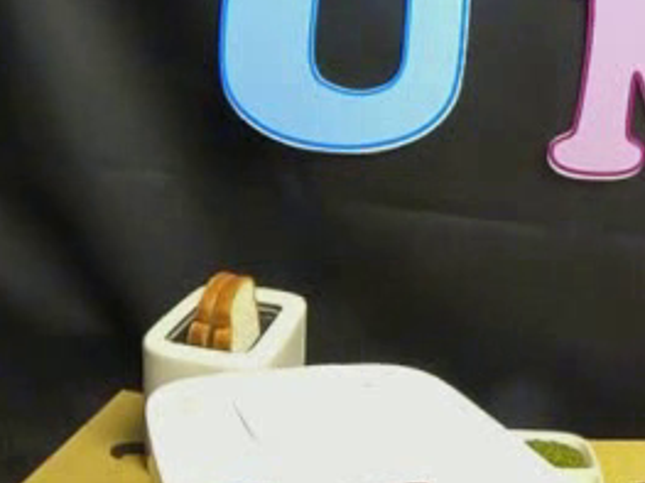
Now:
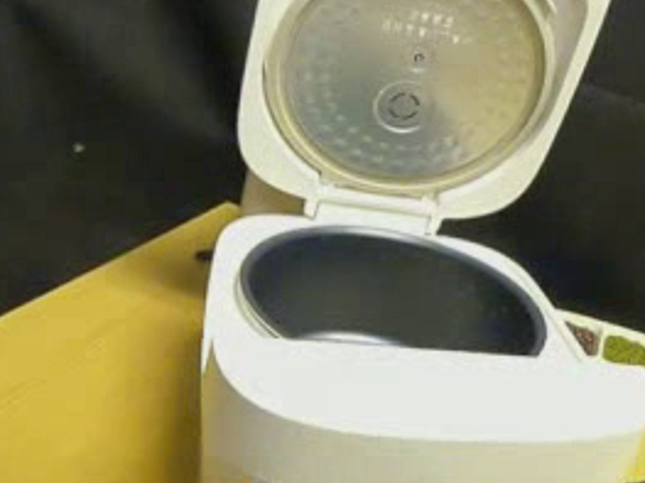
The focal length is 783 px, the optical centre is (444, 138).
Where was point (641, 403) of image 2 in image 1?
out of view
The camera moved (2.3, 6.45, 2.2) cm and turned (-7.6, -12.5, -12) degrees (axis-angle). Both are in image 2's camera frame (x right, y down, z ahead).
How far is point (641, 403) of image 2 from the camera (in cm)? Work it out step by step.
Match in image 1: out of view, so can't triangulate
Depth by eye ~ 35.7 cm
